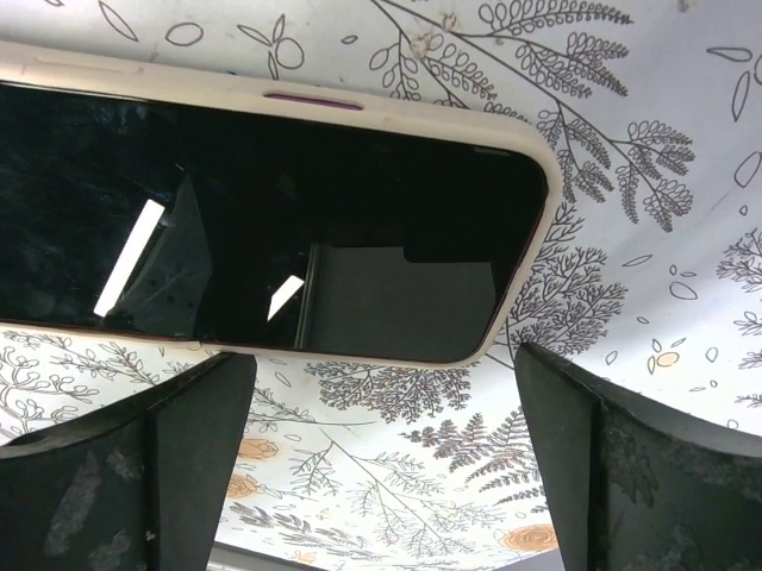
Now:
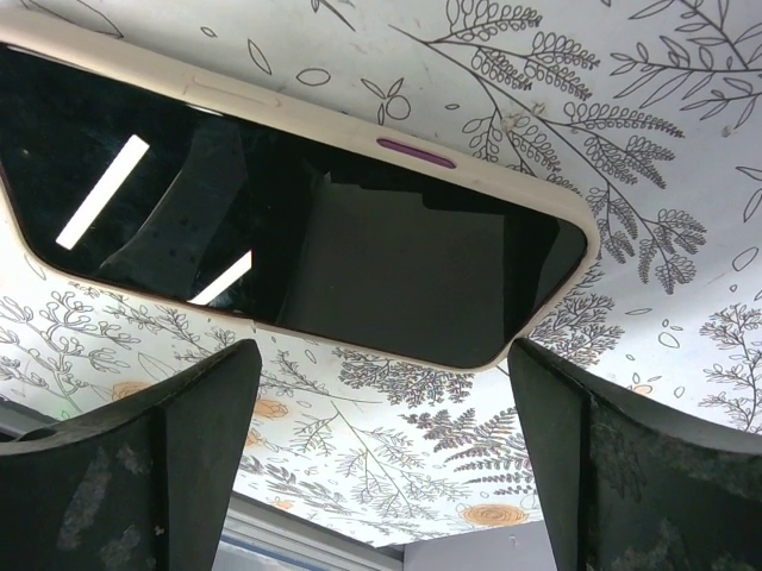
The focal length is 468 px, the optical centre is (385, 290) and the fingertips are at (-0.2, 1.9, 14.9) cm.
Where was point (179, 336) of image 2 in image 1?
[137, 378]
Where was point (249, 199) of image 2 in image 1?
[142, 193]
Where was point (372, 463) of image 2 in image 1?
[386, 496]
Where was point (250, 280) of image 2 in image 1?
[178, 292]
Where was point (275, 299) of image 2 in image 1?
[213, 311]
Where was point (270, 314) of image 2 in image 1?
[216, 331]
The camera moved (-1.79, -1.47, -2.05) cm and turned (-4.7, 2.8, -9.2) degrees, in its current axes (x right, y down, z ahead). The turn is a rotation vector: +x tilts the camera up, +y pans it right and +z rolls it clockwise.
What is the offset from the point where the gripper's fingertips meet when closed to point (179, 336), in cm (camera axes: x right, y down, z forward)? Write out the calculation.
Match in image 1: (137, 378)
Lens distortion: small
Corrected for the turn = (137, 378) rotated by (4.7, -2.8, 9.2) degrees = (101, 298)
Shift in x = 101 - 179 = -78 px
Pixels from centre = 101 - 385 = -284 px
Depth = (focal length × move right - pixels from centre × move ahead) / shift = (468 × (-1.79) - (-284) × (-2.05)) / (-78) = (-837.72 - 582.2) / (-78) = -1419.92 / (-78) = 18.2 cm
Right of the camera = (x - centre x) × depth / focal length = (179 - 385) × 18.2 / 468 = -8.0 cm
Down from the camera = (y - centre y) × depth / focal length = (336 - 290) × 18.2 / 468 = 1.8 cm
From the fingertips = (right, down, depth) - fingertips = (-8.0, 1.8, 18.2) - (-0.2, 1.9, 14.9) = (-7.8, -0.1, 3.3) cm
Between the fingers? no
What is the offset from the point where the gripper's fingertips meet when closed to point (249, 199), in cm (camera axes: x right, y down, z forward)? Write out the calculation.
Match in image 1: (142, 193)
Lens distortion: small
Corrected for the turn = (142, 193) rotated by (4.7, -2.8, 9.2) degrees = (129, 107)
Shift in x = 129 - 249 = -120 px
Pixels from centre = 129 - 385 = -256 px
Depth = (focal length × move right - pixels from centre × move ahead) / shift = (468 × (-1.79) - (-256) × (-2.05)) / (-120) = (-837.72 - 524.8) / (-120) = -1362.52 / (-120) = 11.4 cm
Right of the camera = (x - centre x) × depth / focal length = (249 - 385) × 11.4 / 468 = -3.3 cm
Down from the camera = (y - centre y) × depth / focal length = (199 - 290) × 11.4 / 468 = -2.2 cm
From the fingertips = (right, down, depth) - fingertips = (-3.3, -2.2, 11.4) - (-0.2, 1.9, 14.9) = (-3.1, -4.1, -3.5) cm
Between the fingers? no
